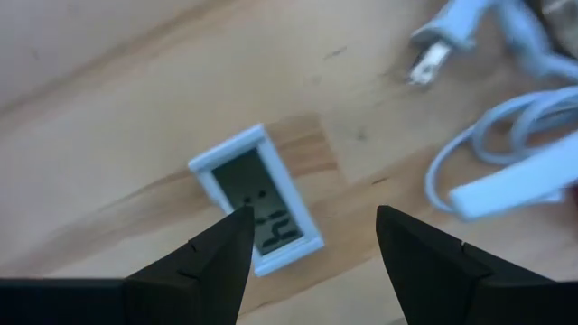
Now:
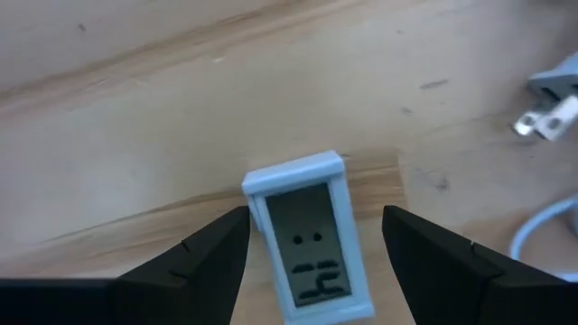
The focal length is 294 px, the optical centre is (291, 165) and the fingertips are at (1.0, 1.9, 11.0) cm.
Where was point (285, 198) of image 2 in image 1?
[227, 168]
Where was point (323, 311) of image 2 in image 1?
[284, 252]
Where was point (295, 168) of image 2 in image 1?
[228, 141]
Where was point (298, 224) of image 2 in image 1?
[244, 187]
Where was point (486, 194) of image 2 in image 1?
[399, 137]
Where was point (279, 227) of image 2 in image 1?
[229, 192]
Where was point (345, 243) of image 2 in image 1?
[285, 195]
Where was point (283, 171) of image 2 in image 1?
[218, 146]
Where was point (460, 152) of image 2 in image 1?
[369, 106]
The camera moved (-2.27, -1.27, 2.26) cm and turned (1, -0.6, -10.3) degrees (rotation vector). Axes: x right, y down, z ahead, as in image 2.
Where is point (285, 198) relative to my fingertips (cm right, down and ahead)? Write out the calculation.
Match in image 1: (227, 168)
Lens distortion: small
Without the rotation = (227, 168) rotated by (-1, 0.6, 10.3) degrees = (230, 162)
Parallax in x = 230 − 285 = -55 px
Pixels from centre = 230 − 291 = -61 px
Depth = (focal length × move right − pixels from centre × move ahead) ÷ parallax = (294 × (-2.27) − (-61) × 2.26) ÷ (-55) = (-667.38 − (-137.86)) ÷ (-55) = -529.52 ÷ (-55) = 9.6 cm
Right of the camera = (x − centre x) × depth ÷ focal length = (285 − 291) × 9.6 ÷ 294 = -0.2 cm
Down from the camera = (y − centre y) × depth ÷ focal length = (198 − 165) × 9.6 ÷ 294 = 1.1 cm
Offset = (right, down, depth) − fingertips = (-0.2, 1.1, 9.6) − (1.0, 1.9, 11.0) = (-1.2, -0.8, -1.4) cm
Would the fingertips close on that exact spot? maybe
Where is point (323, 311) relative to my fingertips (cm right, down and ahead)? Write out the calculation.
Match in image 1: (284, 252)
Lens distortion: small
Without the rotation = (284, 252) rotated by (-1, 0.6, 10.3) degrees = (271, 255)
Parallax in y = 255 − 311 = -56 px
Pixels from centre = 255 − 165 = 90 px
Depth = (focal length × move down − pixels from centre × move ahead) ÷ parallax = (294 × (-1.27) − 90 × 2.26) ÷ (-56) = (-373.38 − 203.4) ÷ (-56) = -576.78 ÷ (-56) = 10.3 cm
Right of the camera = (x − centre x) × depth ÷ focal length = (323 − 291) × 10.3 ÷ 294 = 1.1 cm
Down from the camera = (y − centre y) × depth ÷ focal length = (311 − 165) × 10.3 ÷ 294 = 5.1 cm
Offset = (right, down, depth) − fingertips = (1.1, 5.1, 10.3) − (1.0, 1.9, 11.0) = (0.1, 3.2, -0.7) cm
Would the fingertips close on that exact spot? no
